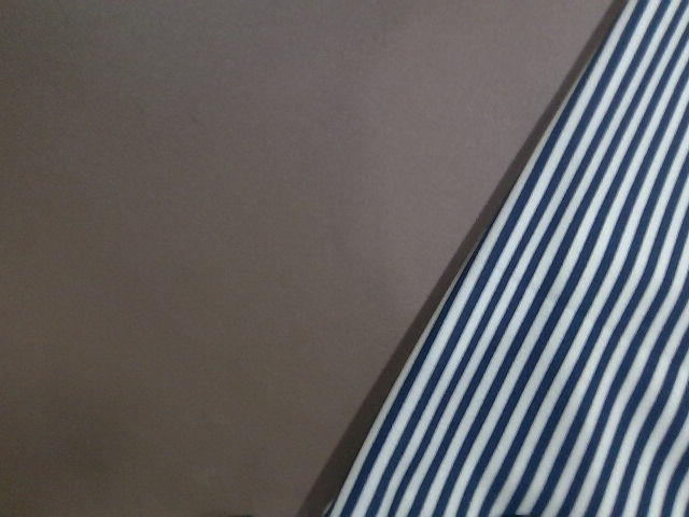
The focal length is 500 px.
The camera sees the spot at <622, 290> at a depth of 6.2 inches.
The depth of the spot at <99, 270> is 6.3 inches.
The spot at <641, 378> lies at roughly 6.1 inches from the camera.
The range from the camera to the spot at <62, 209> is 6.4 inches.
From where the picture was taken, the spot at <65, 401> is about 6.2 inches away.
